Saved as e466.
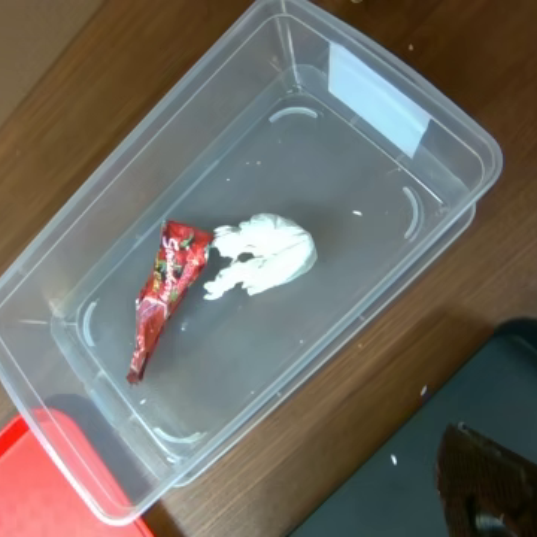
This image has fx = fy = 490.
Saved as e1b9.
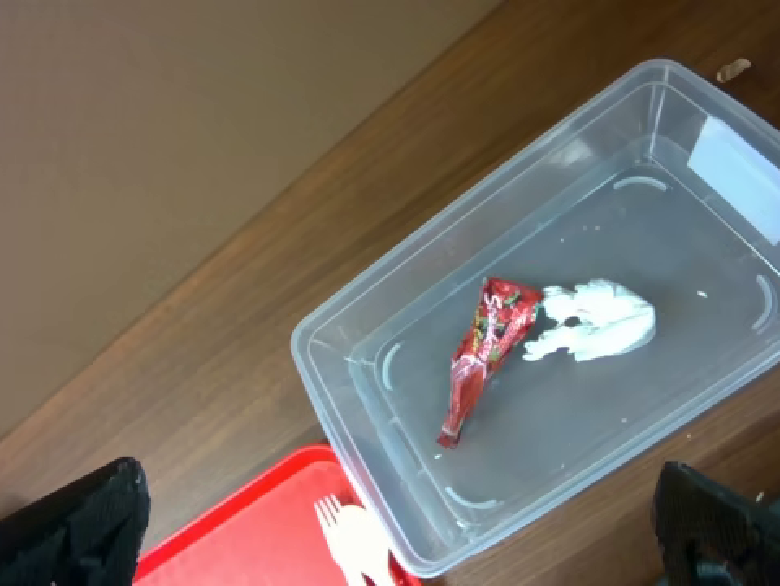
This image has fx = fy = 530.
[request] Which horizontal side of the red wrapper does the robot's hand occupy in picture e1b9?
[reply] left
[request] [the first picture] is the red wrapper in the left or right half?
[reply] left
